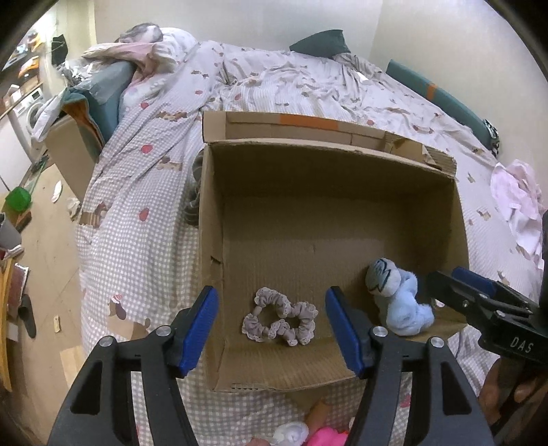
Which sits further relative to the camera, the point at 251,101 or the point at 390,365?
the point at 251,101

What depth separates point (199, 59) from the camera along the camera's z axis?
56.2 centimetres

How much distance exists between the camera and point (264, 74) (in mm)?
666

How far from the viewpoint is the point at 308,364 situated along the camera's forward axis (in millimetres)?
160

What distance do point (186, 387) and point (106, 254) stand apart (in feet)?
0.700

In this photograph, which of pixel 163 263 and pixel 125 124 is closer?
pixel 163 263

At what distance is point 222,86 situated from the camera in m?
0.643

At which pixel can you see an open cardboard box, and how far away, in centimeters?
(209, 240), 15.4 centimeters

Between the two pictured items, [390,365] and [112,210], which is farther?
[112,210]

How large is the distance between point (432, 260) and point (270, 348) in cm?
24.2

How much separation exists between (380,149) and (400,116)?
1.715ft

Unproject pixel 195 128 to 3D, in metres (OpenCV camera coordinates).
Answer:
(-0.171, -0.237, 0.412)

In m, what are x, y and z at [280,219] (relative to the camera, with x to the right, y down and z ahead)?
(0.011, -0.016, 0.250)

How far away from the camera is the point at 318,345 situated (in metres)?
0.206

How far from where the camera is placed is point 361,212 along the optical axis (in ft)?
0.877

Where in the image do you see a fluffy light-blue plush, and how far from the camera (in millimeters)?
(399, 302), 184 millimeters

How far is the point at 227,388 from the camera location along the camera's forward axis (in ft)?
0.385

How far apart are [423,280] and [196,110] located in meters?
0.586

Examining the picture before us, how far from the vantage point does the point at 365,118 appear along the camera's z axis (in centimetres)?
52.0

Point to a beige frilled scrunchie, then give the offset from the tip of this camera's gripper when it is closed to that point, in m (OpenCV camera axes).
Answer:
[279, 321], offset (0.009, 0.061, 0.087)
